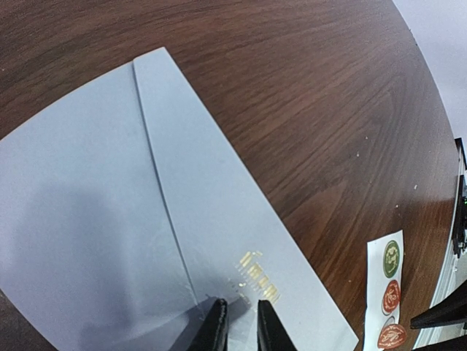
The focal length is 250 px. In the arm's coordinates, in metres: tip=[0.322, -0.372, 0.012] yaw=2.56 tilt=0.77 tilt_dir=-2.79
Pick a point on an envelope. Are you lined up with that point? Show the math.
Envelope: at (136, 219)
Going straight down, the gripper lands at: (233, 305)
Gap right in the picture ≈ -0.041 m
Gap up in the picture ≈ 0.037 m
Picture right, in the arm's axes = (cos(yaw), sin(yaw)) = (cos(2.56), sin(2.56)) = (-0.836, 0.549)
Picture up, in the arm's axes = (-sin(yaw), cos(yaw)) = (-0.549, -0.836)
Move = gap right × picture right + gap up × picture up = -0.041 × (-0.836, 0.549) + 0.037 × (-0.549, -0.836) = (0.014, -0.053) m
Target = tip + move = (0.322, -0.372) + (0.014, -0.053) = (0.336, -0.425) m
Length of the move = √(0.014² + (-0.053)²) = 0.055 m
Lined up (within 0.02 m)? 0.055 ≥ 0.02, so no
